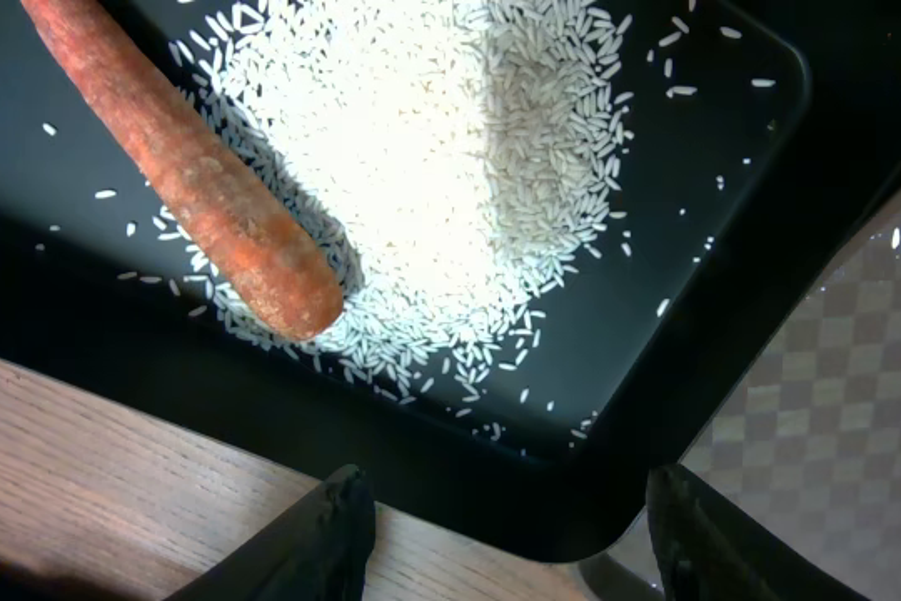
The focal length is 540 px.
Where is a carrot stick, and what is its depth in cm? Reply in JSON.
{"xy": [229, 214], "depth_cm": 15.0}
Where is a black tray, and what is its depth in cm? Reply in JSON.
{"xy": [544, 508], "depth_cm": 19.8}
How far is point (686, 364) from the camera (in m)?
0.182
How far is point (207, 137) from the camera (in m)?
0.151
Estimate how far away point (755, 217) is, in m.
0.175
